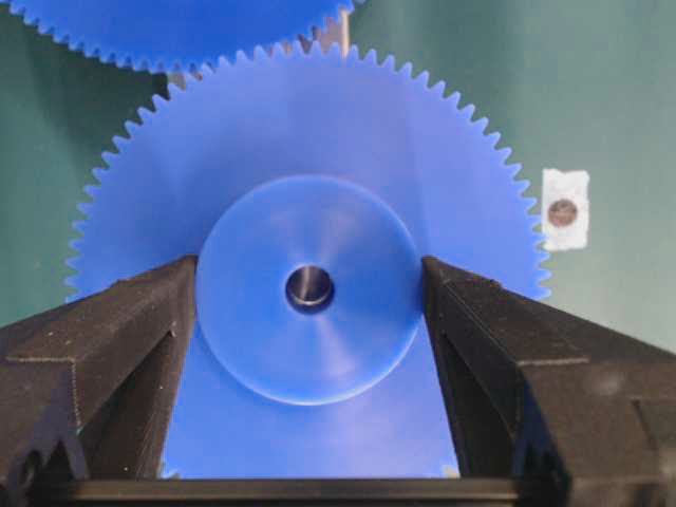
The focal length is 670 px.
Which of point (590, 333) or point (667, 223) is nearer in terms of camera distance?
point (590, 333)

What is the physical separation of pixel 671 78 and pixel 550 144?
0.144ft

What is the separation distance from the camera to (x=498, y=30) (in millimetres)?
220

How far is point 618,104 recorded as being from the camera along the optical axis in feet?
0.742

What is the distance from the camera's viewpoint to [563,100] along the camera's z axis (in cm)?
22.7

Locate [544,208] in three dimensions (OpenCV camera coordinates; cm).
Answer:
(7.8, -1.4, 23.9)

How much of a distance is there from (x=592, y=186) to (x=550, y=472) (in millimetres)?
175

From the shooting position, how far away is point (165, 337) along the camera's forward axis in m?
0.148

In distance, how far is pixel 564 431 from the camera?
0.085m

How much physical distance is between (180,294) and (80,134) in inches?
4.67

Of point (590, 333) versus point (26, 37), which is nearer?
point (590, 333)

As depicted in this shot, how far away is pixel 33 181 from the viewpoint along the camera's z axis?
24.6 centimetres

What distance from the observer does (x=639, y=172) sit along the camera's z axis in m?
0.233

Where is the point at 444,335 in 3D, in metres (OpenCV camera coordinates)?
(0.025, 0.018, 0.143)

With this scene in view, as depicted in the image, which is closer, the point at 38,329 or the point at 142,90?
the point at 38,329

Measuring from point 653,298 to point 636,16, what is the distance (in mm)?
101

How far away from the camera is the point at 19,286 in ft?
0.854
